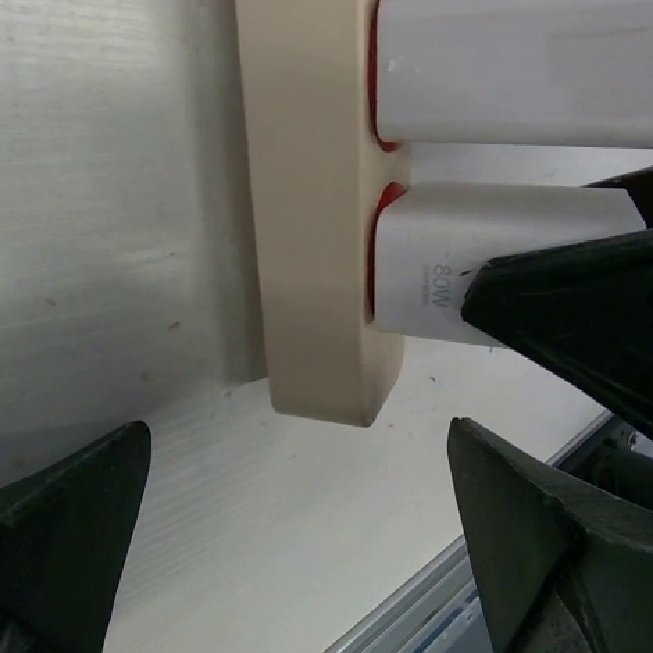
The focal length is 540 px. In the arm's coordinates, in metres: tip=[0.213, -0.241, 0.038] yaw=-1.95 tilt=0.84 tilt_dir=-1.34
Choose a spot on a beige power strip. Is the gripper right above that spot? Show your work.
Beige power strip: pixel (323, 172)
Spot straight below the gripper: (281, 416)
Offset right in the image ≈ 0.004 m
Offset up in the image ≈ 0.067 m
Image right, in the arm's axes = (cos(yaw), sin(yaw)) = (cos(-1.95), sin(-1.95)) = (-0.370, -0.929)
Image up, in the arm's axes = (-sin(yaw), cos(yaw)) = (0.929, -0.370)
Move = offset right · image right + offset up · image up = 0.004 · (-0.370, -0.929) + 0.067 · (0.929, -0.370) = (0.061, -0.029) m
Target = tip + move = (0.213, -0.241) + (0.061, -0.029) = (0.274, -0.270) m
Distance to move = √(0.061² + (-0.029)²) = 0.068 m
Lined up (within 0.02 m)? 0.068 ≥ 0.02, so no
